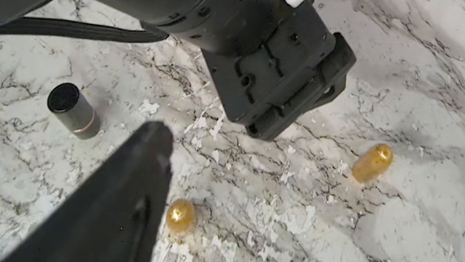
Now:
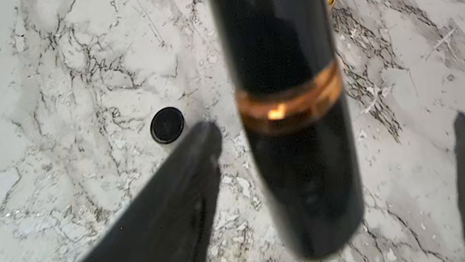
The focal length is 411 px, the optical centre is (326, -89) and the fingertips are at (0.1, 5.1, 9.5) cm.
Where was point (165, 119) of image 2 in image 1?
[58, 94]
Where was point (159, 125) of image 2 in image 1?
[53, 100]
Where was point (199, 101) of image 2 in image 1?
[99, 88]
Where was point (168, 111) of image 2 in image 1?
[62, 88]
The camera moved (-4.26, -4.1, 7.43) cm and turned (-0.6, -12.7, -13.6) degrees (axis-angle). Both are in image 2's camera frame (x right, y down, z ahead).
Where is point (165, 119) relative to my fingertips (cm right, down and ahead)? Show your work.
In image 1: (58, 94)
Lens distortion: small
Without the rotation = (58, 94) rotated by (0.6, 12.7, 13.6) degrees = (144, 18)
Parallax in y = 18 - 119 = -101 px
Pixels from centre = 18 - (-89) = 107 px
Depth = (focal length * move down - pixels from centre * move ahead) / parallax = (411 * (-4.1) - 107 * 7.43) / (-101) = (-1685.1 - 795.01) / (-101) = -2480.11 / (-101) = 24.6 cm
Right of the camera ≈ -9.7 cm
Down from the camera ≈ 11.6 cm
From the fingertips = (right, down, depth) - fingertips = (-9.7, 11.6, 24.6) - (0.1, 5.1, 9.5) = (-9.8, 6.5, 15.1) cm
If I closed now, would that point be between the fingertips? no
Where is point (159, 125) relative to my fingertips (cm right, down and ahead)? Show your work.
In image 1: (53, 100)
Lens distortion: small
Without the rotation = (53, 100) rotated by (0.6, 12.7, 13.6) degrees = (139, 22)
Parallax in y = 22 - 125 = -103 px
Pixels from centre = 22 - (-89) = 111 px
Depth = (focal length * move down - pixels from centre * move ahead) / parallax = (411 * (-4.1) - 111 * 7.43) / (-103) = (-1685.1 - 824.73) / (-103) = -2509.83 / (-103) = 24.4 cm
Right of the camera ≈ -10.0 cm
Down from the camera ≈ 11.9 cm
From the fingertips = (right, down, depth) - fingertips = (-10.0, 11.9, 24.4) - (0.1, 5.1, 9.5) = (-10.1, 6.8, 14.9) cm
If I closed now, would that point be between the fingertips? no
